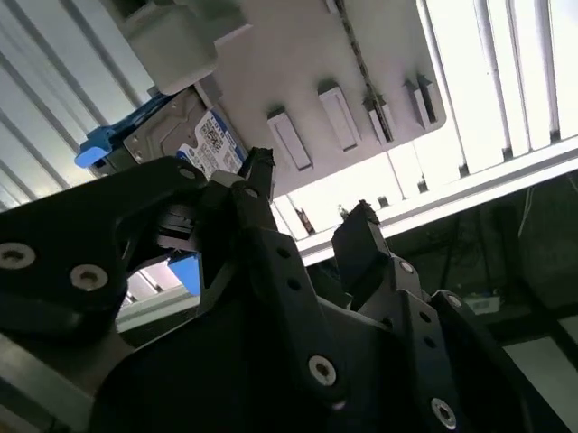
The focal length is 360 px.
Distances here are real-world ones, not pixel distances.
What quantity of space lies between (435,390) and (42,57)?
1.171 ft

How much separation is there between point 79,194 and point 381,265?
9.4 centimetres

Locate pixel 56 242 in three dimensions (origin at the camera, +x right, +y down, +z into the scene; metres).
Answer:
(-0.042, 0.005, 0.065)

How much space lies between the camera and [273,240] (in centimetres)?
9.0

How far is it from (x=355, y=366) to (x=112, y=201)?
6.4 cm

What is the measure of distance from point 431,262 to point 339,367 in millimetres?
1469

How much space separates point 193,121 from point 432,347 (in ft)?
0.672

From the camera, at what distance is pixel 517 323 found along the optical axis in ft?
5.055

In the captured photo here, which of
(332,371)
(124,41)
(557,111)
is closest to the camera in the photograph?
(332,371)

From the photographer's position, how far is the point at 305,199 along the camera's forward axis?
1.173 ft

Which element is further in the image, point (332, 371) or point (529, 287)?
point (529, 287)

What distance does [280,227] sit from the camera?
37.7 cm

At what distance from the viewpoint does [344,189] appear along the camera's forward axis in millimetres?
351

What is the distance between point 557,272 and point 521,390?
1738 mm

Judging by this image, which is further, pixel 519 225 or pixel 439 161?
pixel 519 225

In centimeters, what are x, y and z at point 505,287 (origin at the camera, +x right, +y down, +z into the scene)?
(90.9, 30.2, 148.0)

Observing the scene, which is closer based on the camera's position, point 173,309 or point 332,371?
point 332,371

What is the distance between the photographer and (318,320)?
0.073 m

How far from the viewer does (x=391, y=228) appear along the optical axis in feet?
1.221

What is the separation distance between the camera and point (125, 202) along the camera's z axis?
3.22 inches

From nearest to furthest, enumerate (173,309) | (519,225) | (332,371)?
(332,371)
(173,309)
(519,225)

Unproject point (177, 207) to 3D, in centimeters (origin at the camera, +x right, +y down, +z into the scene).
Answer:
(-3.0, -0.2, 9.8)

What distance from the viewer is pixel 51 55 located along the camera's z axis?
28.9 cm
